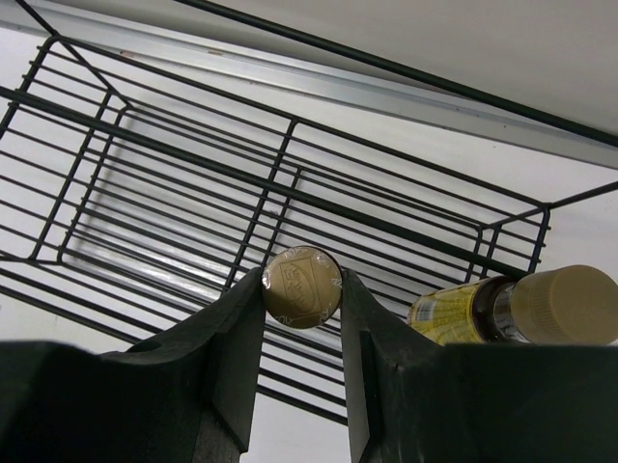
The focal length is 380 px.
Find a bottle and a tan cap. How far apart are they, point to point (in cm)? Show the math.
Bottle: pixel (563, 306), depth: about 12.9 cm
Tan cap: pixel (301, 280), depth: about 13.3 cm
Gap in the image plane: about 9.1 cm
Depth gap = 13.3 - 12.9 = 0.4 cm
Distance = sqrt(gap in the image plane^2 + depth gap^2) = sqrt(9.1^2 + 0.4^2) = 9.1 cm
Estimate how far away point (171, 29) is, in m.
0.48
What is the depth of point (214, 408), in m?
0.08
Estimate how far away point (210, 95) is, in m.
0.45
